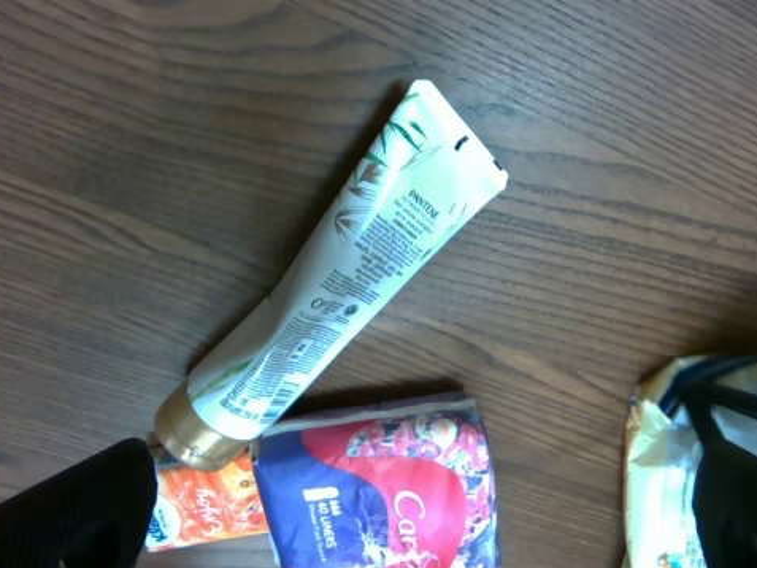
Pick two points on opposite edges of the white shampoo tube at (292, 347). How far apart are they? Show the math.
True size ≈ 21.0 cm
Endpoints: (200, 467), (465, 126)
Size in the image = √((465 - 200)² + (467 - 126)²) = 432 px
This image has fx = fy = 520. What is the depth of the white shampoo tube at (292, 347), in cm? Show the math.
Depth = focal length · true size / size in the image = 520 · 21.0 / 432 = 25.3 cm
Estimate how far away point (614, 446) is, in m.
0.331
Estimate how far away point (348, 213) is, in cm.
22.5
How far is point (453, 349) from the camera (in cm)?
29.8
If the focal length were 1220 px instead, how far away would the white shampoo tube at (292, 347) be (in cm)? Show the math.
Depth = focal length · true size / size in the image = 1220 · 21.0 / 432 = 59.3 cm
